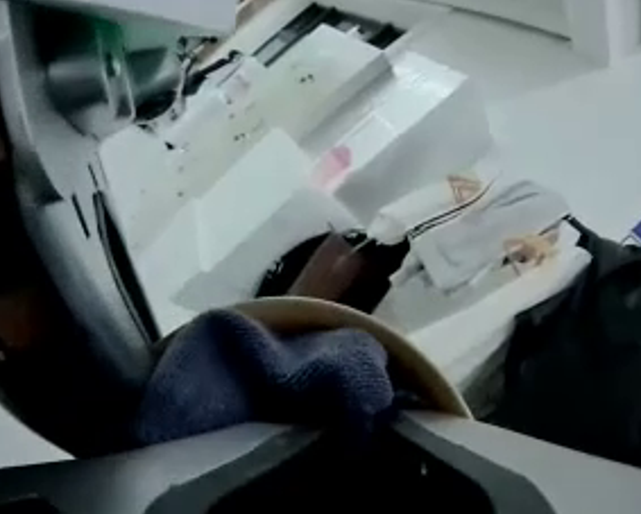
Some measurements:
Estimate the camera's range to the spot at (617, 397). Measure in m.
The camera is 0.432 m from the spot at (617, 397).
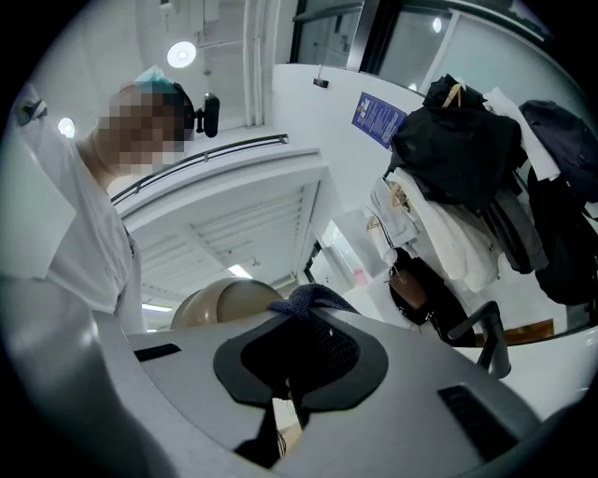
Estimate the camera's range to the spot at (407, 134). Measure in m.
The camera is 0.472 m from the spot at (407, 134).
